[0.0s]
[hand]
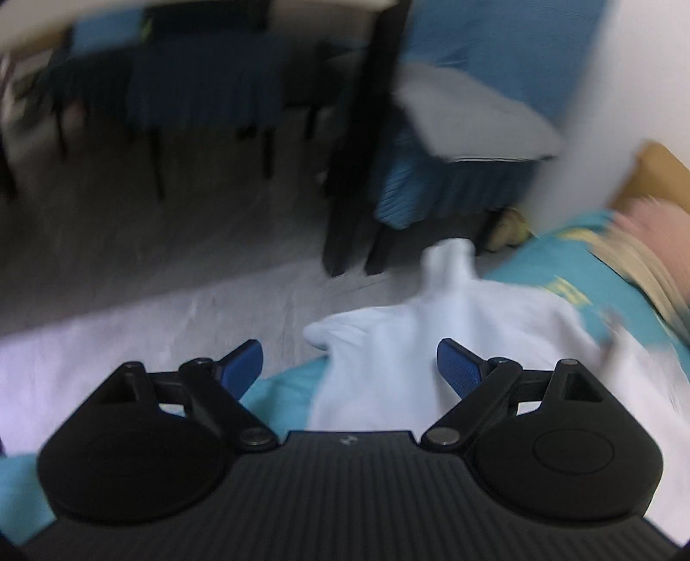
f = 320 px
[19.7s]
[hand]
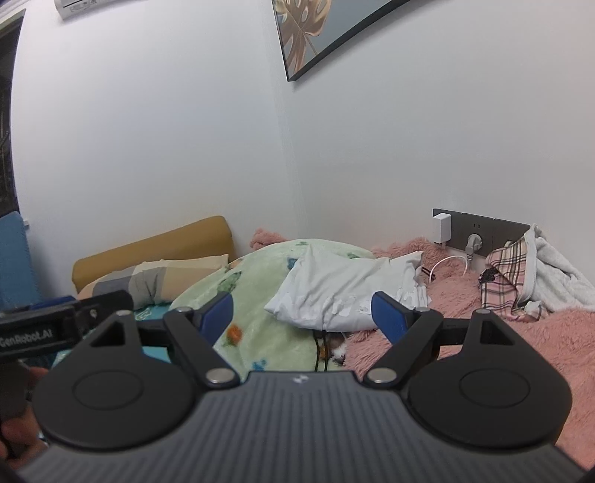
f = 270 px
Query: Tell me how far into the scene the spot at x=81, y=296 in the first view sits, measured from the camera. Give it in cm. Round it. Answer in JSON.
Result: {"answer_cm": 54}
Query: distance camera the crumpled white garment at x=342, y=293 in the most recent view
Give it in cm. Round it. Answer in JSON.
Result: {"answer_cm": 42}
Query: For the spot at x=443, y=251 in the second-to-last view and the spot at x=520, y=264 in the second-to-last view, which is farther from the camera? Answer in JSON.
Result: {"answer": "spot at x=520, y=264 in the second-to-last view"}
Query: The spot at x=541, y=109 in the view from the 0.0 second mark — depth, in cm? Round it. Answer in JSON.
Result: {"answer_cm": 58}
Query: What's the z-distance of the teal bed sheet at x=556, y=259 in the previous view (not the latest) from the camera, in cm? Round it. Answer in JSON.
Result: {"answer_cm": 32}
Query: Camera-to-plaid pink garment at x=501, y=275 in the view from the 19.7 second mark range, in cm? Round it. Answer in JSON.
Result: {"answer_cm": 33}
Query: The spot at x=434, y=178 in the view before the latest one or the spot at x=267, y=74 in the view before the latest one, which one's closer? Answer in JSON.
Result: {"answer": "spot at x=434, y=178 in the view before the latest one"}
